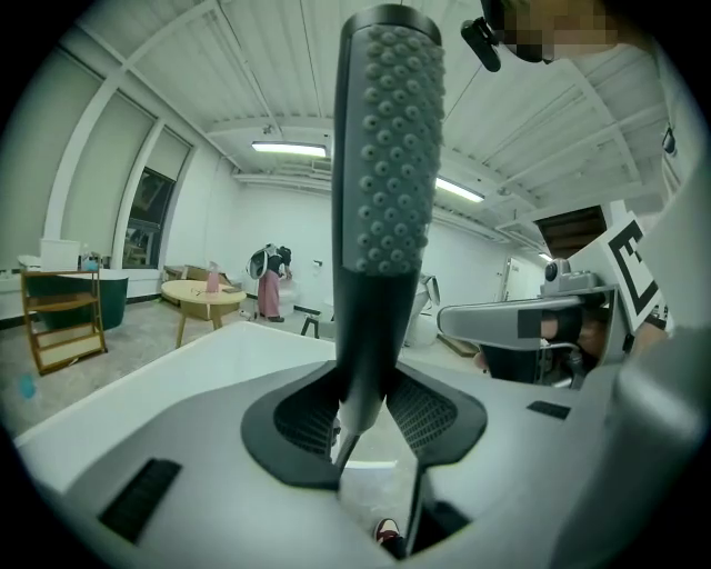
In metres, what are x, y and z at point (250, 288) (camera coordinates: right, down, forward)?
(-2.197, 0.153, 3.125)

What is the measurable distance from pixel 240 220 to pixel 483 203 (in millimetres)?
4900

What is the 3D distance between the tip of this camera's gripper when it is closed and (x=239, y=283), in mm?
3019

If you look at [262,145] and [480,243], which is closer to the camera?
[262,145]

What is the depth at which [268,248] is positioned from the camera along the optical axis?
2379 millimetres

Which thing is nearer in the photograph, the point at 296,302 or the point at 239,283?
the point at 239,283

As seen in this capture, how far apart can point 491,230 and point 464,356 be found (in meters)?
2.615

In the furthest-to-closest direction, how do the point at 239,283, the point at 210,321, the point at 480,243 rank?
the point at 480,243, the point at 239,283, the point at 210,321

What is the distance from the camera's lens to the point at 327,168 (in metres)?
2.498

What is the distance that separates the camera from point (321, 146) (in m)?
1.825

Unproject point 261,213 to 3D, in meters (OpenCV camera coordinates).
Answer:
(-1.990, -1.401, 3.095)

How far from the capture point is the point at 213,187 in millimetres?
2244

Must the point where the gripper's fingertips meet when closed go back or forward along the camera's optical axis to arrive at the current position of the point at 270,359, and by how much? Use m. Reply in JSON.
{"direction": "forward", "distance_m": 0.811}

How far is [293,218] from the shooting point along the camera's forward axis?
10.388ft

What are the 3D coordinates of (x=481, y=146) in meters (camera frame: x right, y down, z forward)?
(1.534, -1.667, 1.444)

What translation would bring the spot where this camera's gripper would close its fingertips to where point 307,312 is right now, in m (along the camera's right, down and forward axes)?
(-0.995, 0.578, 3.105)

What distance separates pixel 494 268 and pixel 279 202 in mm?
5252

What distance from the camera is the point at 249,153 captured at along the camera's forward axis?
2.340 m

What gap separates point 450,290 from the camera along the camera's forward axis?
343.8 cm

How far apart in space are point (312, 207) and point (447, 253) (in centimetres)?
301.4

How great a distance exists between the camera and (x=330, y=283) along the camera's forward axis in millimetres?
3276

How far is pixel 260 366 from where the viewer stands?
35.29 inches

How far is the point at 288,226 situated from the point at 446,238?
3351mm

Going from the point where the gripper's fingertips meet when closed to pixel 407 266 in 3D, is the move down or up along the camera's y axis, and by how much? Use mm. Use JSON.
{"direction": "up", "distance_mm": 58}

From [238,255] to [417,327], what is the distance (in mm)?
3857

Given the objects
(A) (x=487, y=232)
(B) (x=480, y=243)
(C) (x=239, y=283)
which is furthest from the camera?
(B) (x=480, y=243)

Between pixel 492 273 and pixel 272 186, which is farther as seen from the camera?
pixel 492 273
